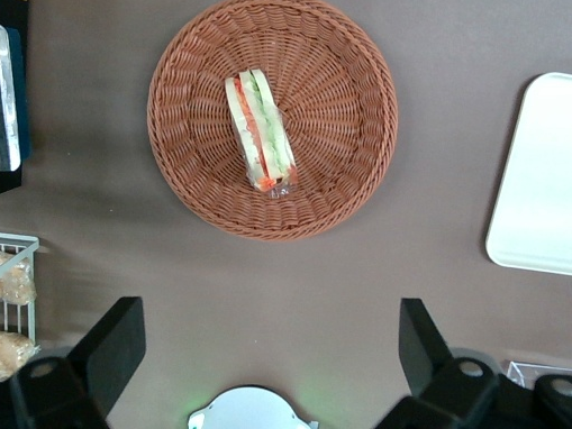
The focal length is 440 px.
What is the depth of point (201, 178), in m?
0.56
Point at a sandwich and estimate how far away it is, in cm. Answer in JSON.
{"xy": [260, 133], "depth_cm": 47.4}
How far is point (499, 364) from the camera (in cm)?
64.7
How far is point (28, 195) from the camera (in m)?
0.59
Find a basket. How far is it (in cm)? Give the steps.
Location: (187, 58)
Edge pixels: (147, 115), (397, 115)
Size in the image = 397 - 147 = 250 px
Actual size ≈ 29.2 cm
Distance from the camera = focal length * actual size / size in the image = 440 * 29.2 / 250 = 51.4 cm
